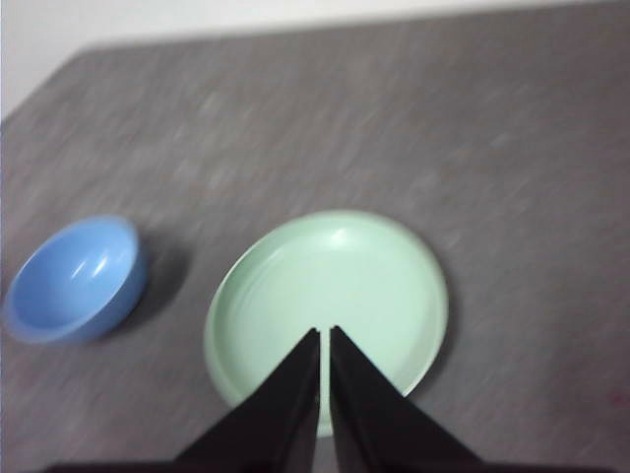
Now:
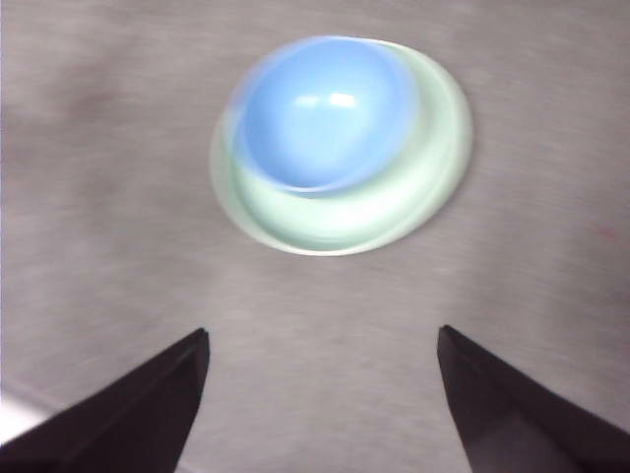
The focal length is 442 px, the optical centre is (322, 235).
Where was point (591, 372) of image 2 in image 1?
out of view
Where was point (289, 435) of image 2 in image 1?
out of view
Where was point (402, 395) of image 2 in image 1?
out of view
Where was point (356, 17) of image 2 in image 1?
[336, 192]
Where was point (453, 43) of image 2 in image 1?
[425, 211]
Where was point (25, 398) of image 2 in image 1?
out of view
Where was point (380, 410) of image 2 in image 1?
out of view
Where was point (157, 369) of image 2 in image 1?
on the gripper
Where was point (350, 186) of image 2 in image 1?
hidden
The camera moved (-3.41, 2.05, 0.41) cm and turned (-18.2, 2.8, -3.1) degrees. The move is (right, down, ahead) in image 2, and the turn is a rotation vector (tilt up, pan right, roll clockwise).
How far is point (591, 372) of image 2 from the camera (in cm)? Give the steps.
Match in image 1: out of view, so can't triangulate
Depth ≈ 29.2 cm
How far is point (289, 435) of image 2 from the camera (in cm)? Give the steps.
Match in image 1: out of view, so can't triangulate
Depth ≈ 31.2 cm
